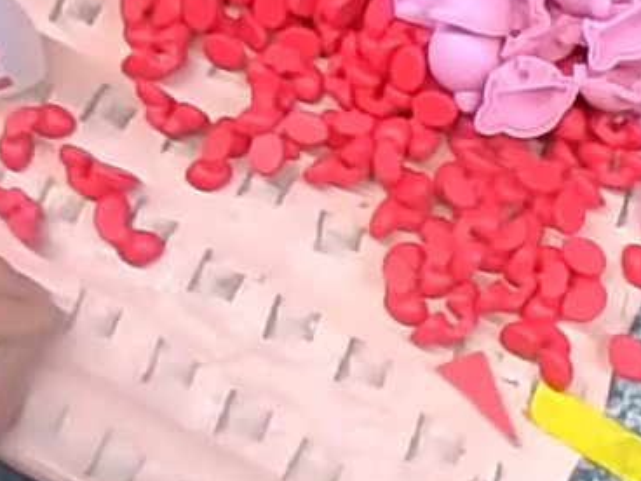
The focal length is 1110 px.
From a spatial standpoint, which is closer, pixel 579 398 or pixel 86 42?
pixel 579 398

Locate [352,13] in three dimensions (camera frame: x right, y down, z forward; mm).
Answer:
(14, -88, 446)

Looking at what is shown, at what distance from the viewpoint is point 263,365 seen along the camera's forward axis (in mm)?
423

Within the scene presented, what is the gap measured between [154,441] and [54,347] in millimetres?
54

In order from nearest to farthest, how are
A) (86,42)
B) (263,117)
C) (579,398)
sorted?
(579,398) → (263,117) → (86,42)

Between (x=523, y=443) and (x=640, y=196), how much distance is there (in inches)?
4.25

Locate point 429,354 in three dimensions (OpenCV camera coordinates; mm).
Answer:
(41, 43, 413)

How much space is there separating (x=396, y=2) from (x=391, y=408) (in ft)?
0.51

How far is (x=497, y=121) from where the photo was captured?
410mm

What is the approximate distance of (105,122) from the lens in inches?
18.56

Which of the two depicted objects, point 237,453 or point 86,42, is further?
point 86,42

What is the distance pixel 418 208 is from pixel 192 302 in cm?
9.4

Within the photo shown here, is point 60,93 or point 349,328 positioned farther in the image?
point 60,93

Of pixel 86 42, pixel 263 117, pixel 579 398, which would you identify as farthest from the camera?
pixel 86 42

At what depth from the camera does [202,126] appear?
1.507ft

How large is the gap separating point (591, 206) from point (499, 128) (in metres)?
0.05

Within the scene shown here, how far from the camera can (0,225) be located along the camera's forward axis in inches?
18.23

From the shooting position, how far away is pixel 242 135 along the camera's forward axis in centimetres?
45.0

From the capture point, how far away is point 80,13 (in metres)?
0.49

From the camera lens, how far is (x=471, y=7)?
1.339ft

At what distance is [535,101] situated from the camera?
0.41 metres

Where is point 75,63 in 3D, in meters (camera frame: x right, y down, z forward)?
(-0.098, -0.071, 0.486)
